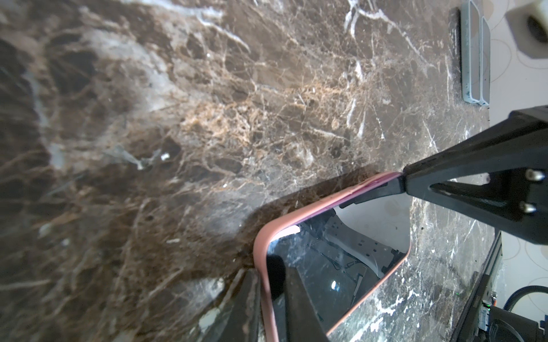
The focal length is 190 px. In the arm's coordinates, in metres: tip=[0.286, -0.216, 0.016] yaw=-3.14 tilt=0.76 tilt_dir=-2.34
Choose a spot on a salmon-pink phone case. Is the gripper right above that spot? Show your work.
Salmon-pink phone case: at (339, 197)
Going straight down, the gripper lands at: (270, 282)
Gap right in the picture: about 0.054 m
Gap up in the picture: about 0.036 m
Picture right, in the arm's axes = (cos(yaw), sin(yaw)) = (cos(-3.14), sin(-3.14)) = (-1.000, -0.002)
Picture up, in the arm's axes = (-sin(yaw), cos(yaw)) = (0.002, -1.000)
Move = gap right * picture right + gap up * picture up = 0.054 * (-1.000, -0.002) + 0.036 * (0.002, -1.000) = (-0.054, -0.036) m
Target = tip + move = (0.286, -0.216) + (-0.054, -0.036) = (0.232, -0.252) m
Distance to move = sqrt((-0.054)^2 + (-0.036)^2) = 0.065 m
Lined up (within 0.02 m)? 0.065 >= 0.02, so no
